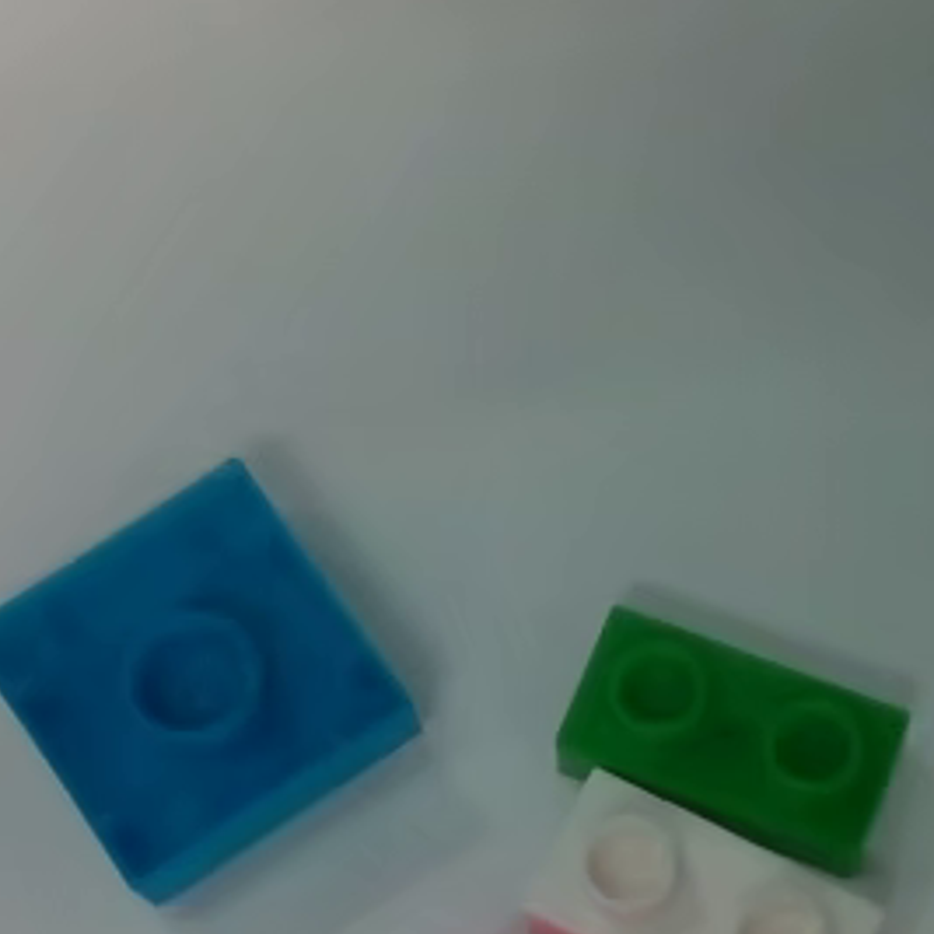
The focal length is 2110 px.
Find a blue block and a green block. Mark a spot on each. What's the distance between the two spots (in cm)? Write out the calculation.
Blue block: pixel (194, 680), depth: about 20.3 cm
Green block: pixel (760, 746), depth: about 20.0 cm
Gap across the image: about 5.4 cm
Depth gap = 20.3 - 20.0 = 0.3 cm
Total distance = sqrt(gap across the image^2 + depth gap^2) = sqrt(5.4^2 + 0.3^2) = 5.4 cm
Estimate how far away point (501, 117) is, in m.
0.228
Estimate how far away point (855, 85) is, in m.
0.229
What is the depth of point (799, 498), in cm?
21.5
